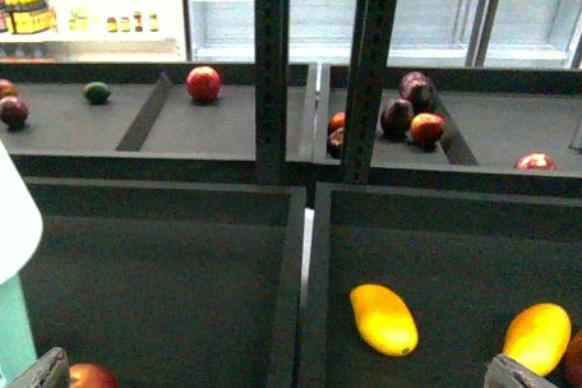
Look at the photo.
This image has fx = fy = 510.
Which of the apple or the avocado could be slid left, as the camera sees it, without getting any closer to the other?
The avocado.
If the avocado and the apple traded places in a tray, with the avocado moving to where the apple is, which way in the image would the avocado move, left or right?
Right.
